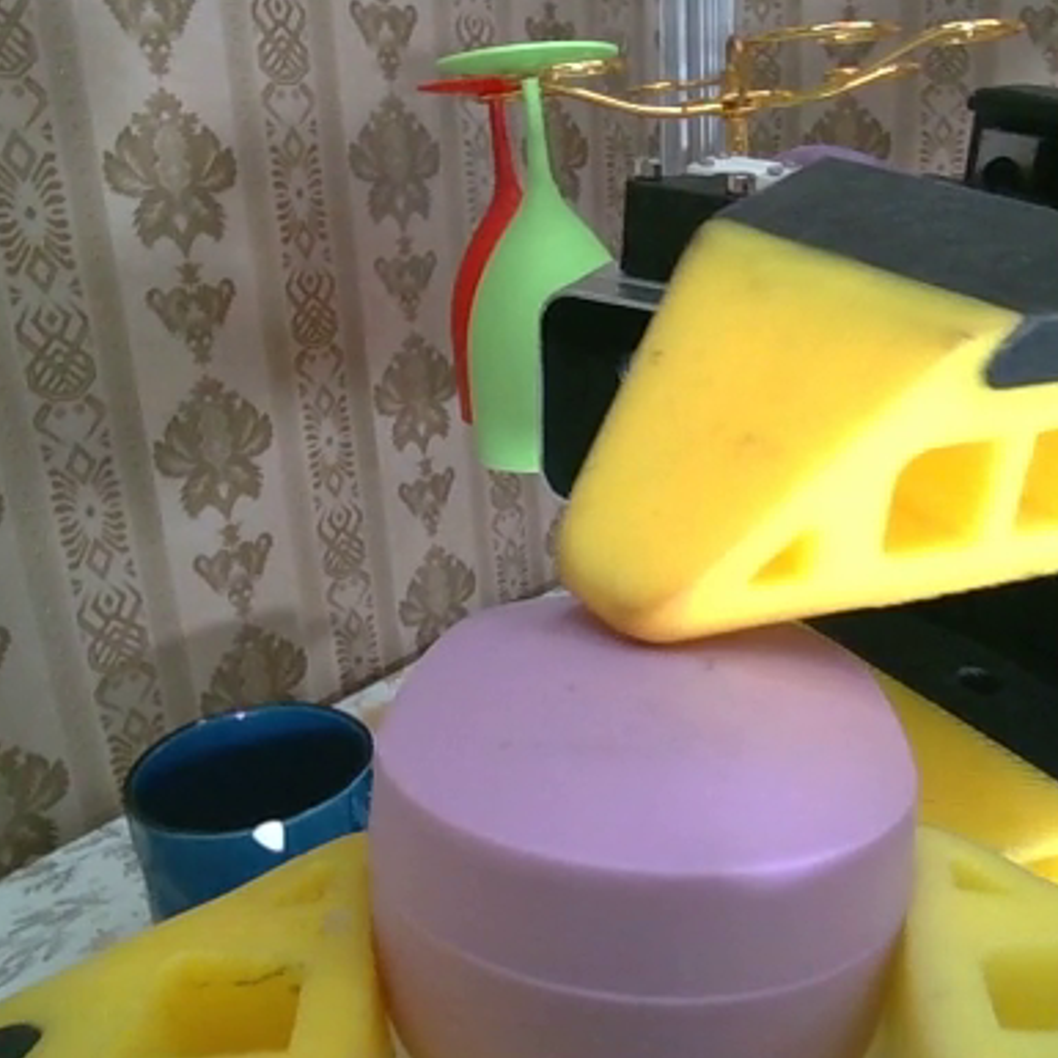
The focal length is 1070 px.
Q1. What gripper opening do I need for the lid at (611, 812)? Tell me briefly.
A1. The lid at (611, 812) is roughly 3.4 centimeters across.

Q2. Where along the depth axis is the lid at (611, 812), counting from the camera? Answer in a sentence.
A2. The image puts the lid at (611, 812) at a depth of 6.3 centimeters.

